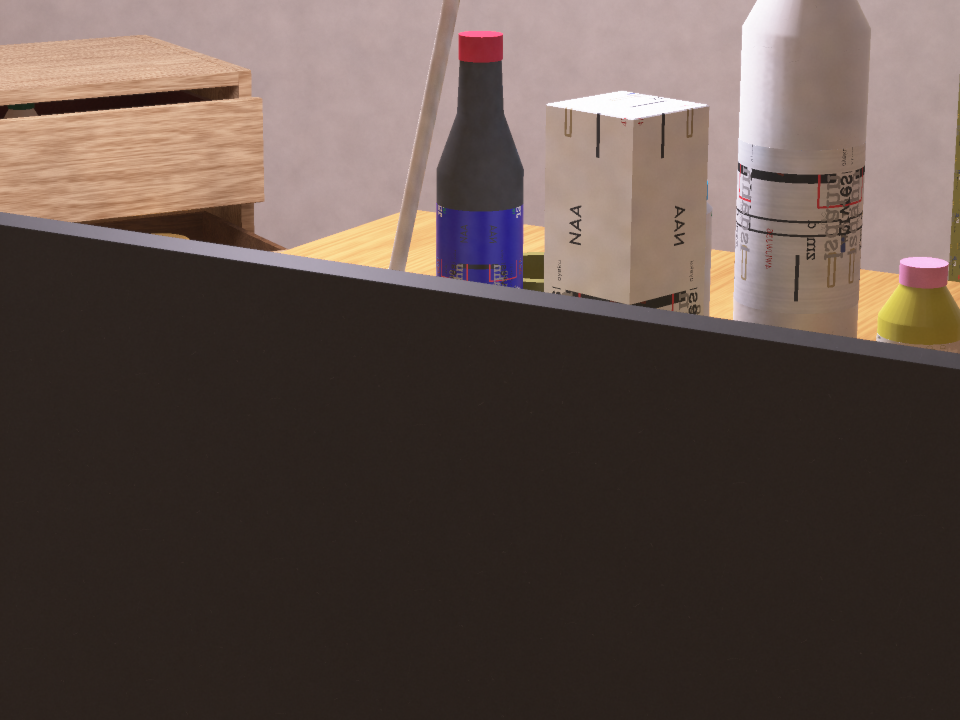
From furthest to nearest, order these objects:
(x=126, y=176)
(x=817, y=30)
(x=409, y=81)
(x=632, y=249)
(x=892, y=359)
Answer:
(x=409, y=81) → (x=126, y=176) → (x=817, y=30) → (x=632, y=249) → (x=892, y=359)

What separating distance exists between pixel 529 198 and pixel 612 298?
8.024 feet

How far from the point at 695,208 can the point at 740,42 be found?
7.584 feet

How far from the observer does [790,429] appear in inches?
36.98

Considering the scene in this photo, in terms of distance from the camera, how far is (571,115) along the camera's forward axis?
5.202 feet

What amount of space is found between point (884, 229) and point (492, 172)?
2261 millimetres

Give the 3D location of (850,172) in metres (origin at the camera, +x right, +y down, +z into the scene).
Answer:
(0.254, -0.129, 1.744)

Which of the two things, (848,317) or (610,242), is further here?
(848,317)

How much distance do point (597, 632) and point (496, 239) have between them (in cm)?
74.6

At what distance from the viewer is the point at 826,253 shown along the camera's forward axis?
1.750 m

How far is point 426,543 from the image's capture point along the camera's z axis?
103.7 centimetres

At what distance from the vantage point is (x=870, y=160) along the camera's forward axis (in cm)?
386.6

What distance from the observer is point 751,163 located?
175.1cm

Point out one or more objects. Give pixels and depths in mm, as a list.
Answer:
- bottle (480, 175): 1711 mm

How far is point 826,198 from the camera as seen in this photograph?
5.705 ft

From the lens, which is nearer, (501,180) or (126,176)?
(501,180)

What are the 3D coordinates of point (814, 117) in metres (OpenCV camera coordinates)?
(0.227, -0.164, 1.722)

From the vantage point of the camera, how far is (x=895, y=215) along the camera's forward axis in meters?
3.878
